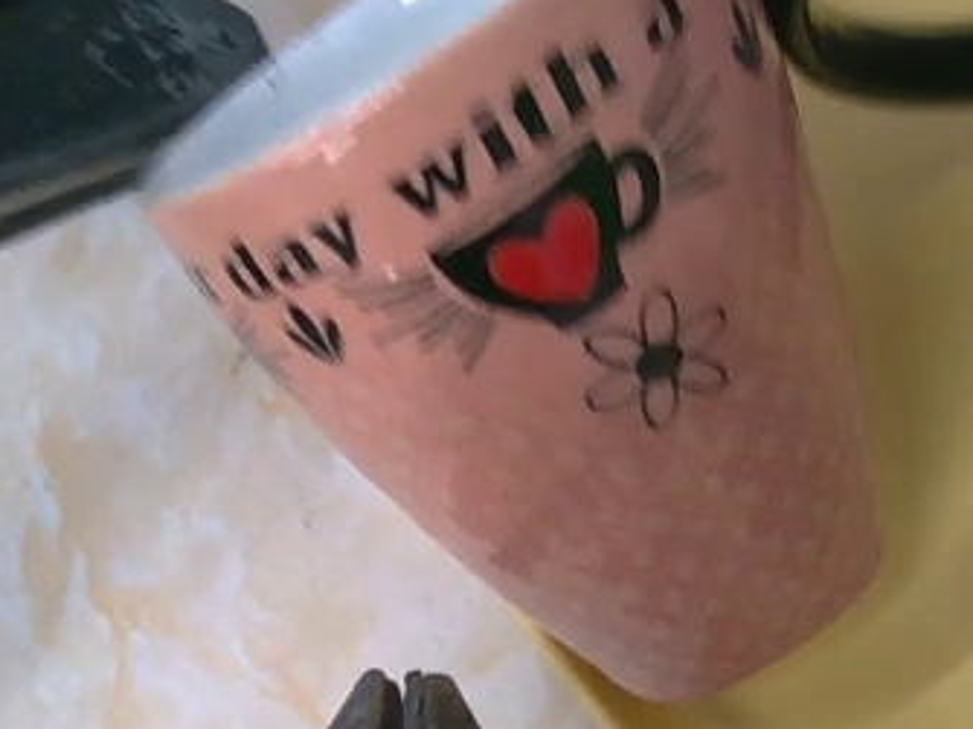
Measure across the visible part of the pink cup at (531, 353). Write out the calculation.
Physical size ≈ 5.6 cm
Edges: (364, 470), (805, 164)
Size in the image = √((805 − 364)² + (470 − 164)²) = 537 px
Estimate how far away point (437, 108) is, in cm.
9.5
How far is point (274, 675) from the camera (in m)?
0.218
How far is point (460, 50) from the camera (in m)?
0.093
